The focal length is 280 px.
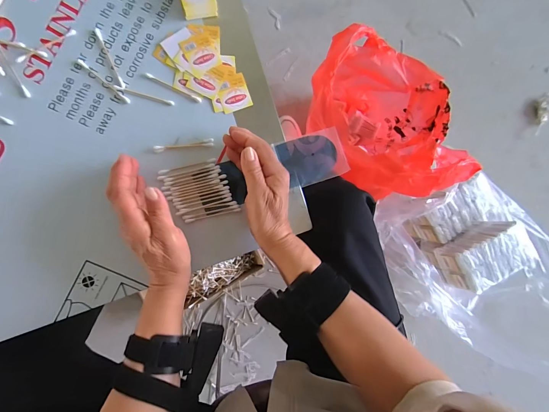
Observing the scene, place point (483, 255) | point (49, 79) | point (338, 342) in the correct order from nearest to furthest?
point (338, 342) < point (49, 79) < point (483, 255)

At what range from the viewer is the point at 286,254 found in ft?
1.005

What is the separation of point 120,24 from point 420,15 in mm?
958

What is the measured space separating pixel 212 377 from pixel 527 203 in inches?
50.31

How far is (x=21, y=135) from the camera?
335mm

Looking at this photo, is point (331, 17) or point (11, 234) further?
point (331, 17)

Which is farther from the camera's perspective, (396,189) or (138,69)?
(396,189)

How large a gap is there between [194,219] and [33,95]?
9.33 inches

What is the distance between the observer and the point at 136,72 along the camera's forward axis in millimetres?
347

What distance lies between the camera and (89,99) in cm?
34.1

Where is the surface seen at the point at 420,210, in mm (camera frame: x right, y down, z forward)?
(327, 11, 620)

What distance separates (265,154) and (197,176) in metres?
0.104

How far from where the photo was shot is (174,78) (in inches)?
13.89

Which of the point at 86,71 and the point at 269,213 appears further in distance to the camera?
the point at 86,71

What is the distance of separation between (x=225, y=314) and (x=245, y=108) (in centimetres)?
63.9

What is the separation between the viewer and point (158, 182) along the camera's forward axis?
13.92 inches

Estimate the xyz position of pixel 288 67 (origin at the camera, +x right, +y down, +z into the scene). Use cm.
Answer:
(4.1, -41.6, 83.4)

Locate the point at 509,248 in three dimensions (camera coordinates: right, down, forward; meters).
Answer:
(0.588, 0.107, 0.695)

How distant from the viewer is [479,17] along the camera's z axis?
920mm

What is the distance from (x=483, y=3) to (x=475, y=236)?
0.796 meters

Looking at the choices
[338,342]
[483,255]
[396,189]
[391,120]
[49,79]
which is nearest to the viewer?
[338,342]

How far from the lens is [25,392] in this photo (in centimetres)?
43.4

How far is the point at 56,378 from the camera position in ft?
1.568
